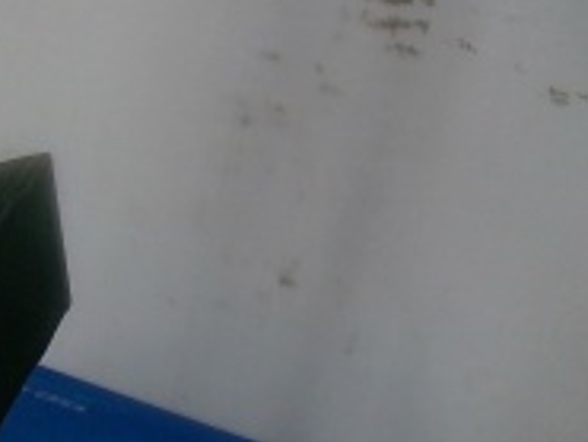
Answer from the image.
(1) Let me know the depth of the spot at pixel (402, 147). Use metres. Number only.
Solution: 0.301
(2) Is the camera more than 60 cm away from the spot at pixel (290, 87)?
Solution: No.
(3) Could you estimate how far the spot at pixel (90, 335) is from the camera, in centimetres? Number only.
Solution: 34.9
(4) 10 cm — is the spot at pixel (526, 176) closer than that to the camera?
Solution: No.
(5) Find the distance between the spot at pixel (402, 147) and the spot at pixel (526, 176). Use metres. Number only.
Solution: 0.054
